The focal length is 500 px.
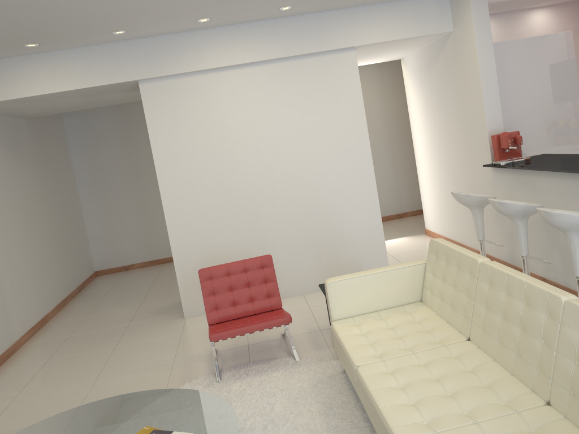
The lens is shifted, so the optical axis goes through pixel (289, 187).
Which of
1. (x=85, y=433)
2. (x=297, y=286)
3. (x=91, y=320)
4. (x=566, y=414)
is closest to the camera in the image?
(x=566, y=414)

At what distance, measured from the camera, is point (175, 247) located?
574 cm

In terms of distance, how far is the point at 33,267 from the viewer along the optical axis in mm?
6523

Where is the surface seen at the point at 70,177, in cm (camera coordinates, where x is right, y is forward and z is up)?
(-377, 860, 17)

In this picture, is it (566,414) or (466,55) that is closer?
(566,414)

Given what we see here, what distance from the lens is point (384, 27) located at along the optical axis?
573 cm

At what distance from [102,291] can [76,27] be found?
4.52 metres

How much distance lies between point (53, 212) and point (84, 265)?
1.35 m

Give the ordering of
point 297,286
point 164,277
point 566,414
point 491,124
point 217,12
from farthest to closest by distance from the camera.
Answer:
point 164,277 → point 297,286 → point 491,124 → point 217,12 → point 566,414

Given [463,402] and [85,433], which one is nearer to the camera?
[463,402]

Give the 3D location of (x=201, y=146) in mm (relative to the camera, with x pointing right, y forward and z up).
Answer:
(-1005, 5686, 470)

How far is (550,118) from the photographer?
5.72 metres

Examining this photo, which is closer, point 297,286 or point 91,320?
point 297,286

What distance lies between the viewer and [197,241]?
5.76 m

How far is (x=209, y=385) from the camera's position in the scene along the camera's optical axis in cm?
403

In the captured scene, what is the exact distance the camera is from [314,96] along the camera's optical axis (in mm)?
5786

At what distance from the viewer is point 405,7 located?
5.74 m

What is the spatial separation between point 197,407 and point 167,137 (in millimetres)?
3395

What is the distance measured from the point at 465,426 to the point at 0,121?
635 cm

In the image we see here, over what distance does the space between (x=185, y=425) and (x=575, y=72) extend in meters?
5.51

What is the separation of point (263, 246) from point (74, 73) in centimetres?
281

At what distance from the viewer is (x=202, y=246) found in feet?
18.9

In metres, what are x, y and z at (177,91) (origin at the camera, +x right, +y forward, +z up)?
(-1.25, 5.61, 1.08)
